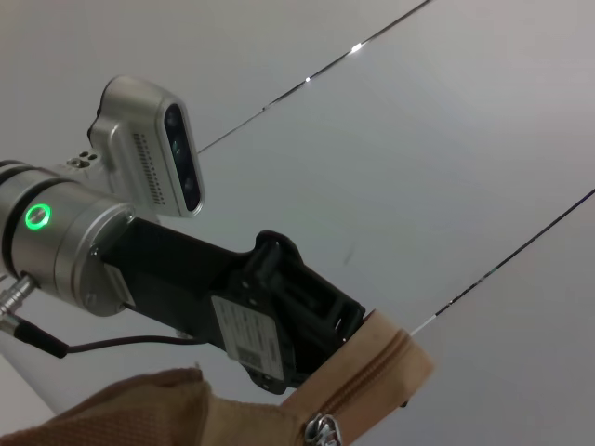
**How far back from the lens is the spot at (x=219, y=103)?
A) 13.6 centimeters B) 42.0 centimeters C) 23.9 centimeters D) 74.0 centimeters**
D) 74.0 centimeters

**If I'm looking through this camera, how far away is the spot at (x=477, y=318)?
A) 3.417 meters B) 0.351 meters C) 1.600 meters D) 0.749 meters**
D) 0.749 meters

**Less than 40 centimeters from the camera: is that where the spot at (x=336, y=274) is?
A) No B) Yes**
A) No

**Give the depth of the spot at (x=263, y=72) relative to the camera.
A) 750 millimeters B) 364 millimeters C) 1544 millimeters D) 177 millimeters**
A) 750 millimeters

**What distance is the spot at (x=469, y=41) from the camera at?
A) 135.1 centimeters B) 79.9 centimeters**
B) 79.9 centimeters

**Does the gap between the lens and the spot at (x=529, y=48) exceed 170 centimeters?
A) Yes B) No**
B) No

